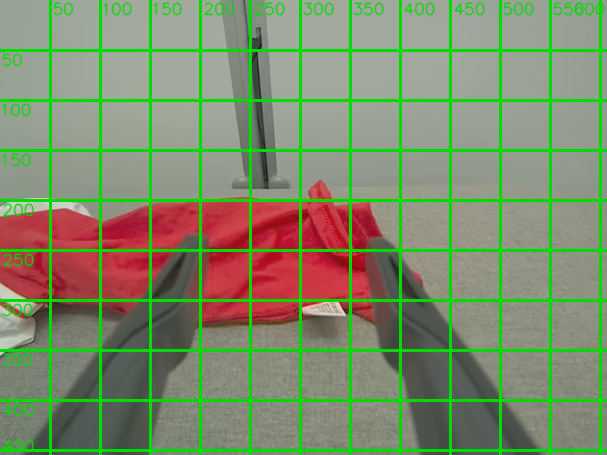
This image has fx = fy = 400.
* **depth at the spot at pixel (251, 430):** 0.214 m
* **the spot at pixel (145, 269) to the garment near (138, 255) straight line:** 0.011 m
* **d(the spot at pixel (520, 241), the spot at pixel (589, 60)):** 0.435 m
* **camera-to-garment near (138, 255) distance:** 0.278 m
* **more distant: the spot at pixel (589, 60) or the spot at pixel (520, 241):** the spot at pixel (589, 60)
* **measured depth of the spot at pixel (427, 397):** 0.073 m
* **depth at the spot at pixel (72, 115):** 0.716 m
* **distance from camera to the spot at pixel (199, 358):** 0.252 m
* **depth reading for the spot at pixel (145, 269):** 0.277 m
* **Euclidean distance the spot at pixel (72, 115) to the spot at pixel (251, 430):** 0.712 m
